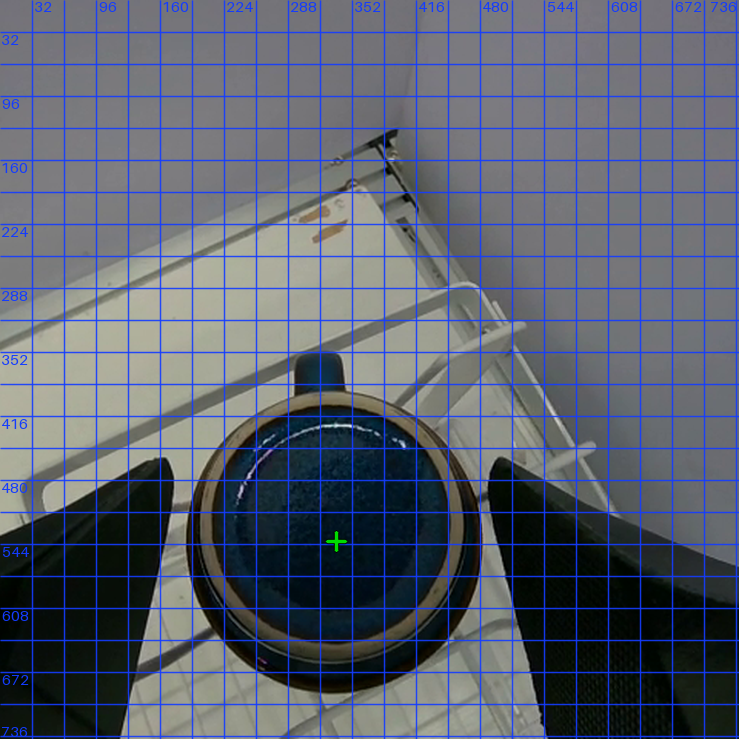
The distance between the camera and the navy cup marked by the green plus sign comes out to 11 centimeters.
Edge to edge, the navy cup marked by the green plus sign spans 6 centimeters.
